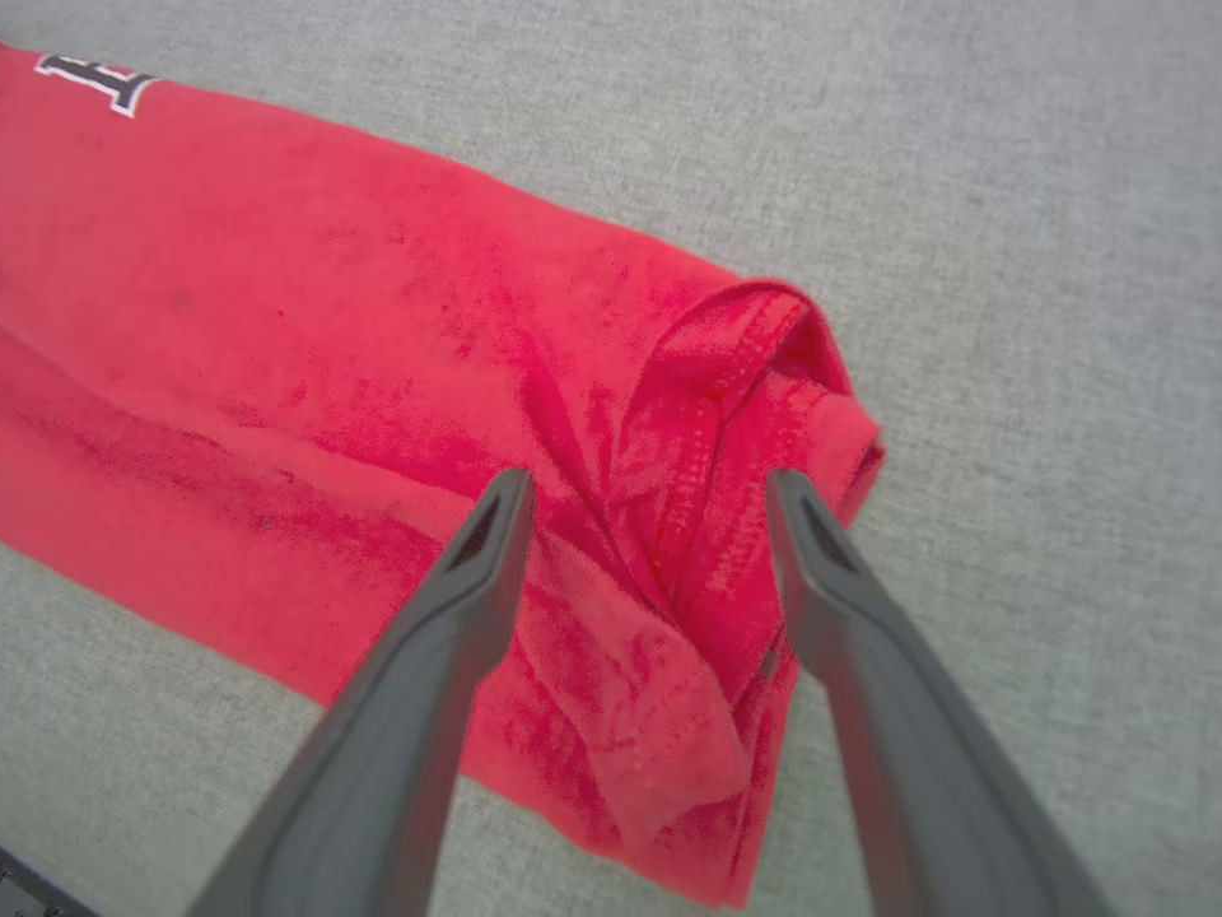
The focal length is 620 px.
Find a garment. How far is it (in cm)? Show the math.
Location: (217, 329)
Opposite edges: (214, 648), (398, 144)
Apparent size = sqrt((398 - 214)**2 + (648 - 144)**2) = 537 px
Physical size ~ 13.4 cm
Distance from the camera = focal length * physical size / apparent size = 620 * 13.4 / 537 = 15.5 cm
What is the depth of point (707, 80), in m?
0.18
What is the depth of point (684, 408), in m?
0.12
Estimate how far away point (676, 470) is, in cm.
11.7
